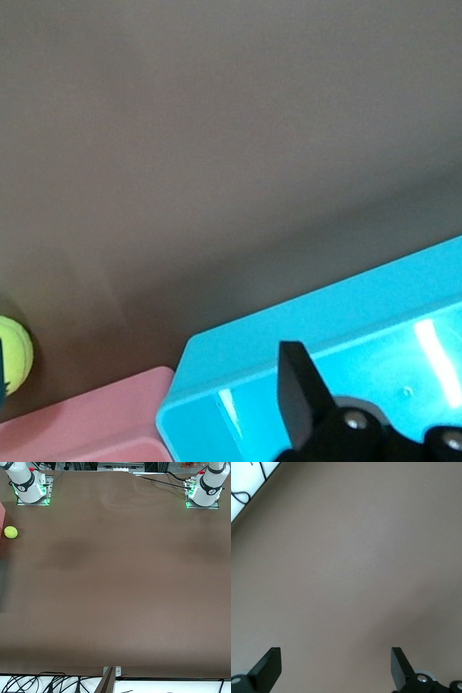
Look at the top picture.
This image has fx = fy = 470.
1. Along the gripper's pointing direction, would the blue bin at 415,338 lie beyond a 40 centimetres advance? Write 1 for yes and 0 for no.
0
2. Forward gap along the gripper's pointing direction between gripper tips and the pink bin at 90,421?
17.3 centimetres.
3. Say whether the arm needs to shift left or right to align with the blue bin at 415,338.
Right.
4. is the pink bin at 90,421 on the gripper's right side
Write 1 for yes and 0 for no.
0
